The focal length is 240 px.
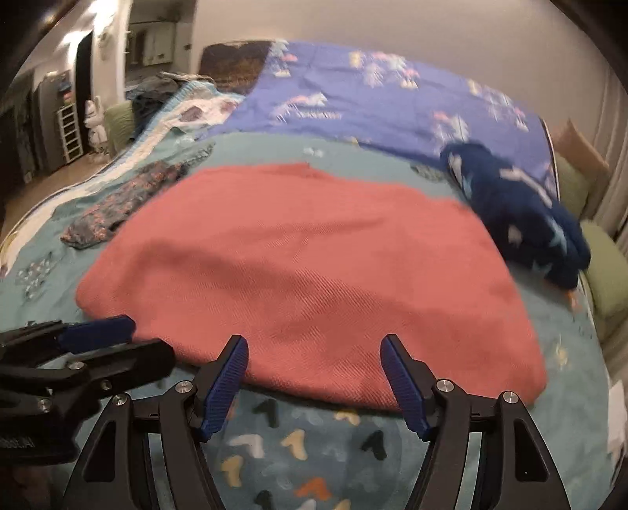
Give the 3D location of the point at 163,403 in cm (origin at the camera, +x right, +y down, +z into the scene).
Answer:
(-5.2, 4.3, 6.2)

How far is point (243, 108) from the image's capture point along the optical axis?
0.835 meters

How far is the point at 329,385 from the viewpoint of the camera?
11.9 centimetres

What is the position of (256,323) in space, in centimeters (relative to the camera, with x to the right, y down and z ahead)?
(-3.6, 2.8, 14.1)

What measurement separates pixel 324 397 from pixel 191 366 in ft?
0.252

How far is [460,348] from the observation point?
5.46 inches

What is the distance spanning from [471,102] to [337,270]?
46.90 inches

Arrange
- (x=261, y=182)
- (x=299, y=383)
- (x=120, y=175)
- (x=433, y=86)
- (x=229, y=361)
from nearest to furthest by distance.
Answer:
1. (x=229, y=361)
2. (x=299, y=383)
3. (x=261, y=182)
4. (x=120, y=175)
5. (x=433, y=86)

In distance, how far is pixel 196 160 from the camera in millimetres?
495

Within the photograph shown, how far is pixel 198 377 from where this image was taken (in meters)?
0.080

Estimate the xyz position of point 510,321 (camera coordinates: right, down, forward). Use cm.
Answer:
(16.0, 3.8, 15.0)

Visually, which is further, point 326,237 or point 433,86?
point 433,86

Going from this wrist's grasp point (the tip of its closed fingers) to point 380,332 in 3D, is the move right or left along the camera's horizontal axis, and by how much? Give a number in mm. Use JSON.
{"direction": "right", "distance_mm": 39}

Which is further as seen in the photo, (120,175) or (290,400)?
(120,175)

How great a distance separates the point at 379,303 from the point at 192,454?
141 mm

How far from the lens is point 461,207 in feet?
0.895

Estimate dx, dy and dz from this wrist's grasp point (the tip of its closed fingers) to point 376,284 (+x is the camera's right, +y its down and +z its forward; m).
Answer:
(0.042, -0.030, 0.042)

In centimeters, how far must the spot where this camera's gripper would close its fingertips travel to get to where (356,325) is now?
3.1

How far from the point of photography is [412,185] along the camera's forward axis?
343 millimetres

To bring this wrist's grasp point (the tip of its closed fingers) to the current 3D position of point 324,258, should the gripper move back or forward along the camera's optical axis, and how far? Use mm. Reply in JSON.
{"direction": "forward", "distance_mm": 53}

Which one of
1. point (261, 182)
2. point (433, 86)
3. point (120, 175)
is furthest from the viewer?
point (433, 86)

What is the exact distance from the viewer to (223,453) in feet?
0.288

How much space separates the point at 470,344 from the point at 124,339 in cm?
23.7

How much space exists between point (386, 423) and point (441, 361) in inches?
2.17

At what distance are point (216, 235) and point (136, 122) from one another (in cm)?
110.7

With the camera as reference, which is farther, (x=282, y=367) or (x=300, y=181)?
(x=300, y=181)

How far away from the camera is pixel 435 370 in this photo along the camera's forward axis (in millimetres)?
128
